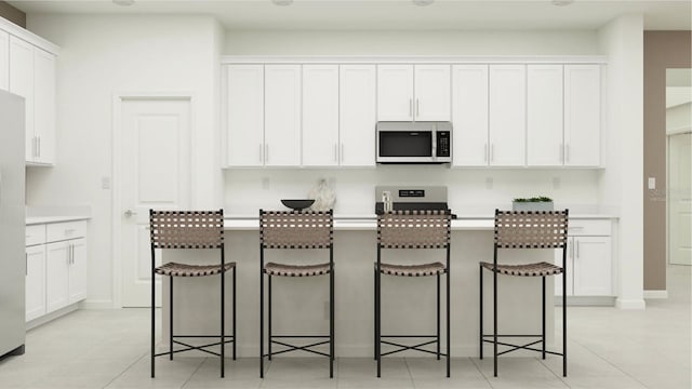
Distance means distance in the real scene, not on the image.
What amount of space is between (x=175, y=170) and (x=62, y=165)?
1.10 metres

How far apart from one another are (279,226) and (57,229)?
2.65 m

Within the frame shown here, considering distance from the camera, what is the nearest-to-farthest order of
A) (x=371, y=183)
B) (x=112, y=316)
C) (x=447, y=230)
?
(x=447, y=230) < (x=112, y=316) < (x=371, y=183)

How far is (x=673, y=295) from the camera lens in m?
6.79

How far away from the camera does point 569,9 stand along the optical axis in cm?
584

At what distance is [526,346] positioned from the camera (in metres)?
4.14

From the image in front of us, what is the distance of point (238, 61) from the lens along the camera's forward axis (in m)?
6.27

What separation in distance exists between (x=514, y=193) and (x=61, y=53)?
4822 mm

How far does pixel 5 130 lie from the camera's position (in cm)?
405

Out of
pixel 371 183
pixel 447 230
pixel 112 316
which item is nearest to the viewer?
pixel 447 230

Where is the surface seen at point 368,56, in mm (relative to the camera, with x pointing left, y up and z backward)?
(-227, 1411, -6273)

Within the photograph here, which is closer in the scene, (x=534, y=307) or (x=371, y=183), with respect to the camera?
(x=534, y=307)

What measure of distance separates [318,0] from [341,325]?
10.1ft

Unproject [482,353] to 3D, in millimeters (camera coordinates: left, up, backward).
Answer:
(-918, -1070, -4113)

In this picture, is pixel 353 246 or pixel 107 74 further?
pixel 107 74

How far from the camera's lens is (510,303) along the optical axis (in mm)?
4168

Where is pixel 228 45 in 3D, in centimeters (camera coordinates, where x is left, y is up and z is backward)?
(125, 159, -656)

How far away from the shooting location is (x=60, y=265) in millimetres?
5363

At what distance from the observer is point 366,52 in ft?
21.5

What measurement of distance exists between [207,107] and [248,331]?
262 centimetres

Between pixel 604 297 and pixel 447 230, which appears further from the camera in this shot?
pixel 604 297

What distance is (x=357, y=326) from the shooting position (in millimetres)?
4168

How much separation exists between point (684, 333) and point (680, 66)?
3.11 m
